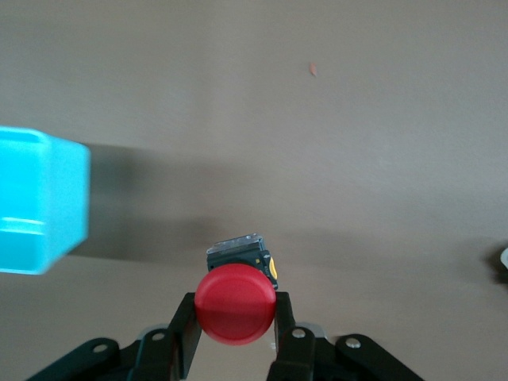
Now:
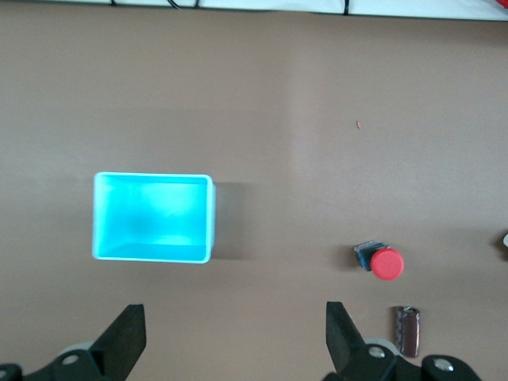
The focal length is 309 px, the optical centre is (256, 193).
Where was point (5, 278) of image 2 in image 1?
out of view
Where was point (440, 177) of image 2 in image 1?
[425, 159]
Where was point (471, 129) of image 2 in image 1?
[481, 91]
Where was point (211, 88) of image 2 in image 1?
out of view
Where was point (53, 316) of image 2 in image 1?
out of view
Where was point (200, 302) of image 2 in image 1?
[67, 316]
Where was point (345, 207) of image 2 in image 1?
[283, 194]
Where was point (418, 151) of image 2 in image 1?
[399, 117]
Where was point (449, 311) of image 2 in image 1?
[414, 345]
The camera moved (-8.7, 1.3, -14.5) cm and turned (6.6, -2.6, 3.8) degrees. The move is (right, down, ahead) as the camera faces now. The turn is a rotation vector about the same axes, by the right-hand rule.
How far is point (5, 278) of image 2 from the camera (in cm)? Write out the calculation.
In image 1: out of view, so can't triangulate
Depth by eye ~ 45.3 cm
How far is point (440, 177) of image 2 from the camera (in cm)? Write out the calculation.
In image 1: (425, 159)
Lens distortion: small
Without the rotation = (425, 159) rotated by (-6.6, 2.6, -3.8) degrees = (441, 183)
Shift in y = 183 - 177 = 6 px, too small to triangulate
Depth by eye ~ 43.3 cm
